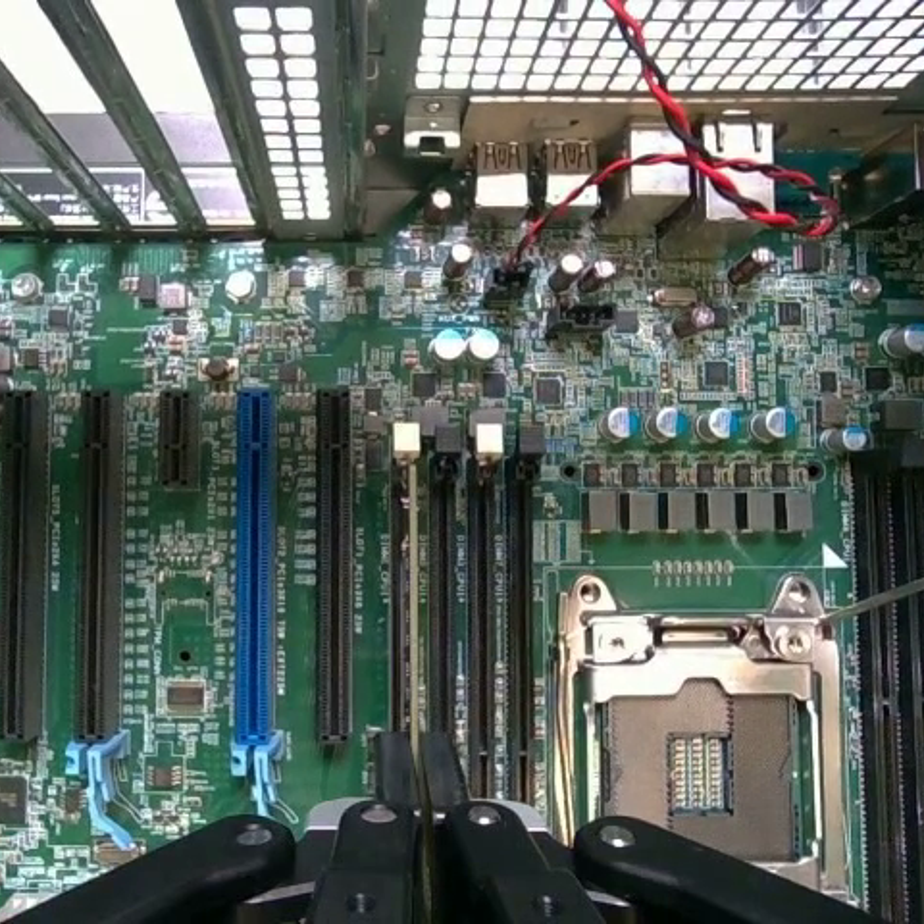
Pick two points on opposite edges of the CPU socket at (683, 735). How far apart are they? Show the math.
Physical size ≈ 7.4 cm
Edge pixels: (563, 736), (842, 734)
Apparent size = √((842 - 563)² + (736 - 734)²) = 279 px
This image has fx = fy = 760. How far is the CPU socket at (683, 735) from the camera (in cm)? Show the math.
Distance = focal length × physical size / apparent size = 760 × 7.4 / 279 = 20.2 cm
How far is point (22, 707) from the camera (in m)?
0.195
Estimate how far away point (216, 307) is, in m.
0.207
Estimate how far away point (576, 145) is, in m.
0.191
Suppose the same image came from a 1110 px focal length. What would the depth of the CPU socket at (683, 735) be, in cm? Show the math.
Distance = focal length × physical size / apparent size = 1110 × 7.4 / 279 = 29.4 cm
